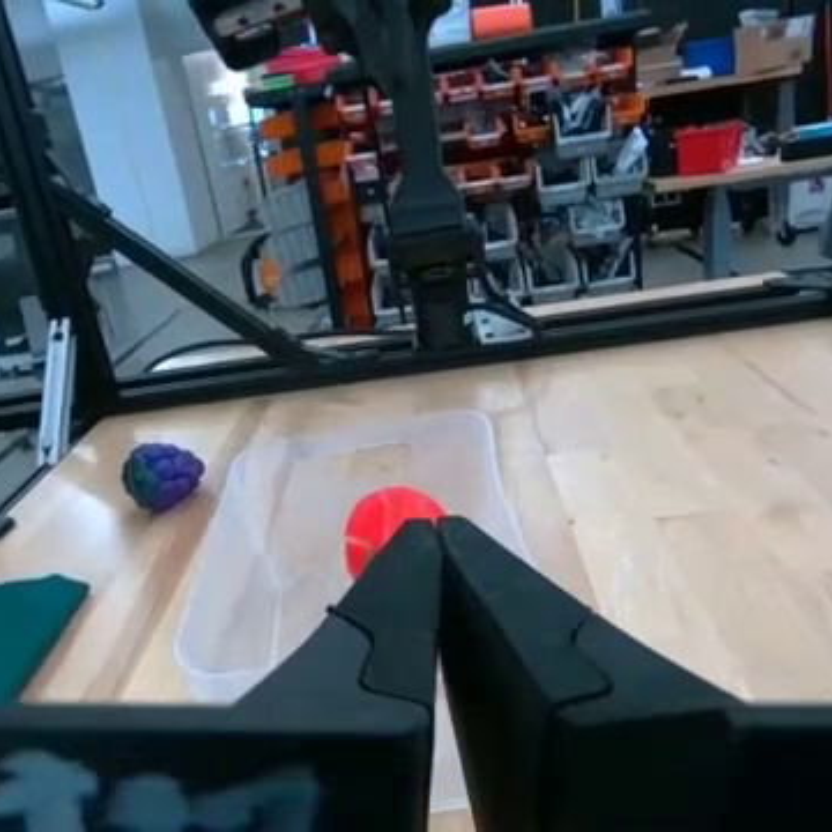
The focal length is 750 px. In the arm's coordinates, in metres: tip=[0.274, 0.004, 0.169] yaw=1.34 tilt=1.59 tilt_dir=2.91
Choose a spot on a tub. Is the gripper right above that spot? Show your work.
Tub: at (253, 555)
Spot straight below the gripper: below the image
Error right in the image ~ -0.105 m
Error up in the image ~ 0.308 m
Image right, in the arm's axes = (cos(yaw), sin(yaw)) = (cos(1.34), sin(1.34)) = (0.229, 0.973)
Image up, in the arm's axes = (-sin(yaw), cos(yaw)) = (-0.973, 0.229)
Move = error right * image right + error up * image up = -0.105 * (0.229, 0.973) + 0.308 * (-0.973, 0.229) = (-0.324, -0.032) m
Target = tip + move = (0.274, 0.004) + (-0.324, -0.032) = (-0.050, -0.028) m
Length of the move = sqrt((-0.324)**2 + (-0.032)**2) = 0.326 m
Lined up (within 0.02 m)? 0.326 >= 0.02, so no
